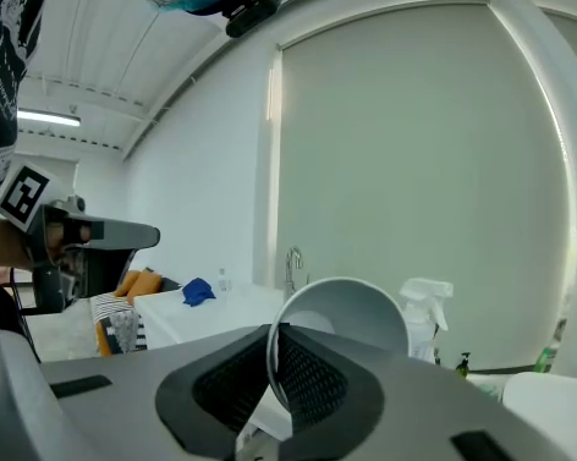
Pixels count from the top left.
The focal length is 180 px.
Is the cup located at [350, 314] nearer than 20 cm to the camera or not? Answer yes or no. Yes
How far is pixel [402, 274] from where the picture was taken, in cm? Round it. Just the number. 72
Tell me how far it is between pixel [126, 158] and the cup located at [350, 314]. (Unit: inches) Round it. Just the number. 187
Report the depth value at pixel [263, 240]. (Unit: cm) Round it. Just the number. 100
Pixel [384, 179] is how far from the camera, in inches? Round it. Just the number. 31
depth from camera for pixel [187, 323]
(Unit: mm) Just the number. 536
